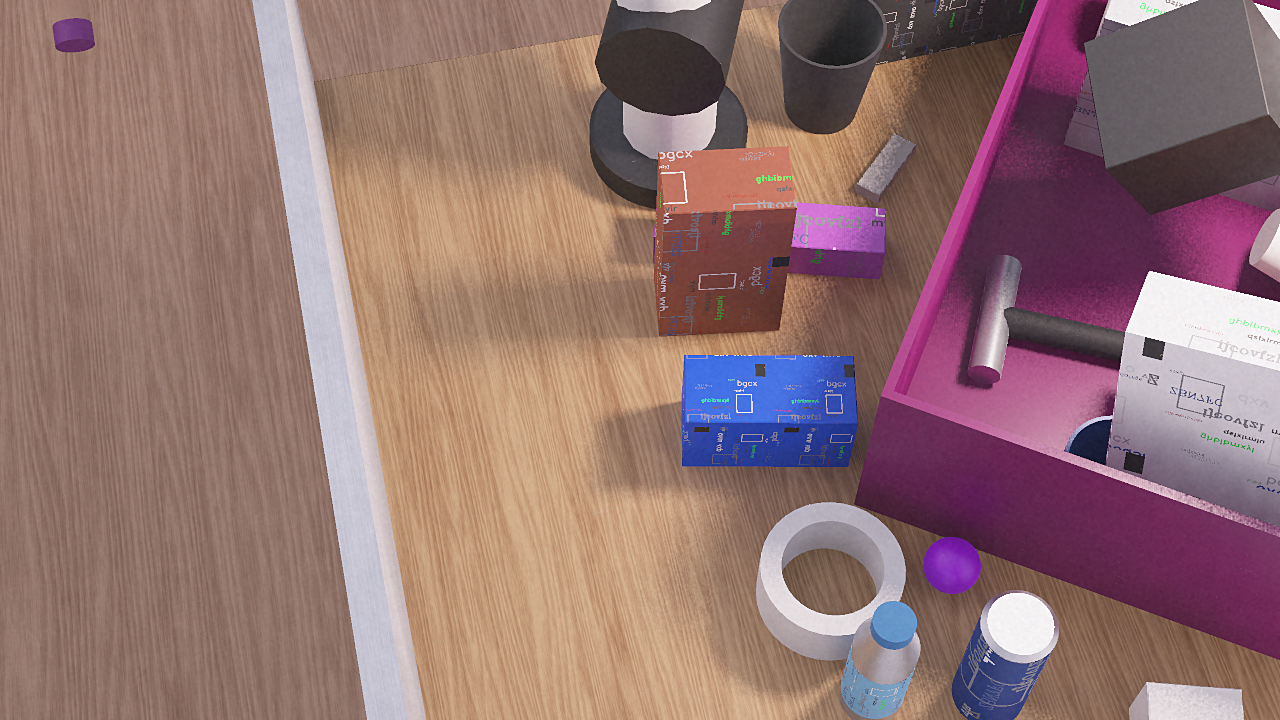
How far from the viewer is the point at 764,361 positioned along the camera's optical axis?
1.439m

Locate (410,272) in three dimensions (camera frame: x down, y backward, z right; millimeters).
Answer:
(-73, -1563, -191)

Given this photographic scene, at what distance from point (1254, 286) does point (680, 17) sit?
54.0 cm

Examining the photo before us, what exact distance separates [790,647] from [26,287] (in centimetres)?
146.9

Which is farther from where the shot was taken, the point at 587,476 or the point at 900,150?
the point at 900,150

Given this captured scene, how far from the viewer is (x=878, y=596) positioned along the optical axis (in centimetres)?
136.6

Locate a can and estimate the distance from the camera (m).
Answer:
(1005, 656), 1.255 m

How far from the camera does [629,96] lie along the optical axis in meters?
1.492

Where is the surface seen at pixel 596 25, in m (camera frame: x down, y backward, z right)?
(-0.488, -2.735, -0.063)

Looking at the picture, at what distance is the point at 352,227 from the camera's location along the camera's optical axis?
5.204 ft

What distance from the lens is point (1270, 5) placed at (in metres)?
1.673

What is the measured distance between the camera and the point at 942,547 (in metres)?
1.396

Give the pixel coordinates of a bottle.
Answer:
(880, 663)

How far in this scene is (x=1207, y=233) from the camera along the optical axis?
1590 millimetres

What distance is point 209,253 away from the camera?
2.522 m

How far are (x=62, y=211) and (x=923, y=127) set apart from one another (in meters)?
1.376

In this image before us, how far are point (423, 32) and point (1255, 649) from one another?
168.4cm

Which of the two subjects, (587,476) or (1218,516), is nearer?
(1218,516)

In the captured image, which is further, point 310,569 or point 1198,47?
point 310,569
